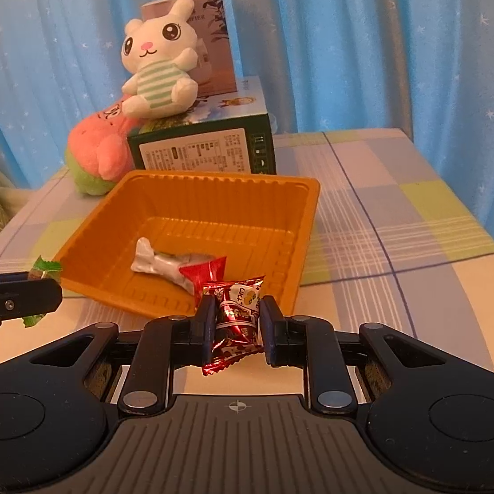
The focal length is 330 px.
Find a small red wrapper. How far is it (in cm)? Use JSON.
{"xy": [239, 298], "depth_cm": 13.7}
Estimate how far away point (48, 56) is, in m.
0.823
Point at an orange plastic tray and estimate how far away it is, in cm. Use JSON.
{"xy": [254, 220], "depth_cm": 42.4}
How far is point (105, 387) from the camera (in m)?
0.072
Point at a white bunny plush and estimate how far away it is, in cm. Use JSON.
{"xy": [160, 46], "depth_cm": 41.1}
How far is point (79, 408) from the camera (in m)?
0.050
